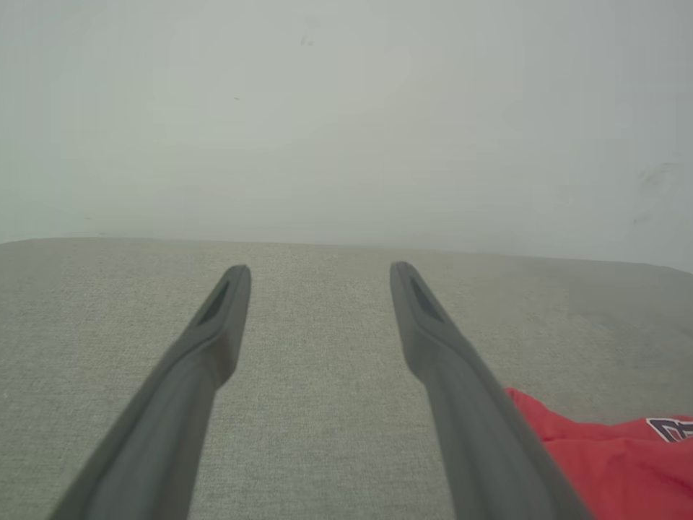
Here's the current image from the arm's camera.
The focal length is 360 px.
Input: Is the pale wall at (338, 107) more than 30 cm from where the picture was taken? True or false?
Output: true
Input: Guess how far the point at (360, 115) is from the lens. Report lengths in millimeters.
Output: 593 mm or so.
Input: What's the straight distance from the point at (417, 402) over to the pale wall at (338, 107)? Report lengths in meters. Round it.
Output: I'd say 0.48 m.
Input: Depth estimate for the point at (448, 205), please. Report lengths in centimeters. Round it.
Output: Maybe 70 cm.
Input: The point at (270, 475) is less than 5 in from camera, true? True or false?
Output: false
